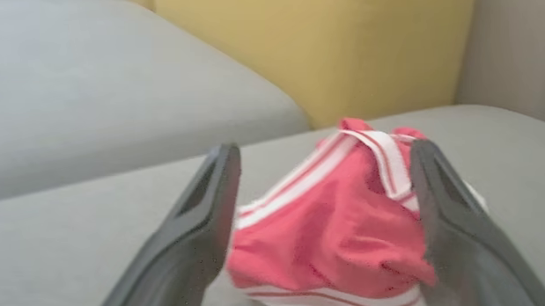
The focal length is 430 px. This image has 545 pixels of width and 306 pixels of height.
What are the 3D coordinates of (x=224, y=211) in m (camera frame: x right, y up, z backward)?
(-0.010, -0.012, -0.092)

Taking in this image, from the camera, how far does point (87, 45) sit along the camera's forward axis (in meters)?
0.878

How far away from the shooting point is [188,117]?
0.654m

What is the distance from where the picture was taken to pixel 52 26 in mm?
1020

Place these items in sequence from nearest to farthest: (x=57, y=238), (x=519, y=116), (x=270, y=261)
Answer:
(x=270, y=261) < (x=57, y=238) < (x=519, y=116)

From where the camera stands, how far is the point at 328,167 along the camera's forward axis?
266 millimetres

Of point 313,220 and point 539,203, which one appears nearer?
point 313,220

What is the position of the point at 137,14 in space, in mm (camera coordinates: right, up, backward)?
(-384, 399, -1251)

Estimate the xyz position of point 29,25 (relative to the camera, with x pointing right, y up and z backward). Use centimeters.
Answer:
(-55.9, 29.5, -102.7)

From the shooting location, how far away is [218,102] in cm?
69.7

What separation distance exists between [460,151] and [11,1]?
1382 mm

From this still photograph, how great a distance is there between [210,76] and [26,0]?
0.892 m

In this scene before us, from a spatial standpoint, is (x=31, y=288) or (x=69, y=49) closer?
(x=31, y=288)

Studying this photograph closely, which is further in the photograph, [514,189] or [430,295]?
[514,189]

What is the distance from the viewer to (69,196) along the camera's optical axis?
0.413m

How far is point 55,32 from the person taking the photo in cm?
97.4

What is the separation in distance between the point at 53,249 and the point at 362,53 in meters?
0.522

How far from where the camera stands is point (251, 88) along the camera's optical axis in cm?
76.9

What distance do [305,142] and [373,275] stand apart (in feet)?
1.038

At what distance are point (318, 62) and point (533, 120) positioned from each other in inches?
14.62

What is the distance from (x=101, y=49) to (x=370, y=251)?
782mm

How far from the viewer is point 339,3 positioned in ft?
2.227

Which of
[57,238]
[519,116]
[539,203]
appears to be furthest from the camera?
[519,116]
